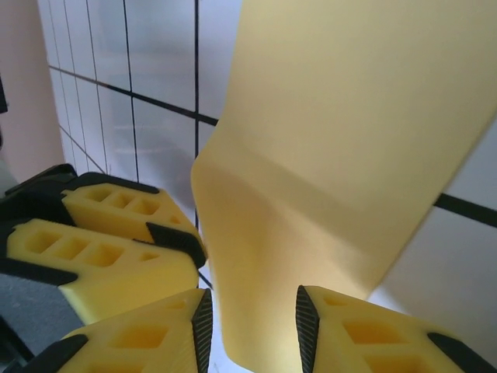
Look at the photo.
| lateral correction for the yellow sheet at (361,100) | right |
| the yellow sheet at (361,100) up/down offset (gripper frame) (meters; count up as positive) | 0.056 |
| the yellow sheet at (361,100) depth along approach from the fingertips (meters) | 0.022 |
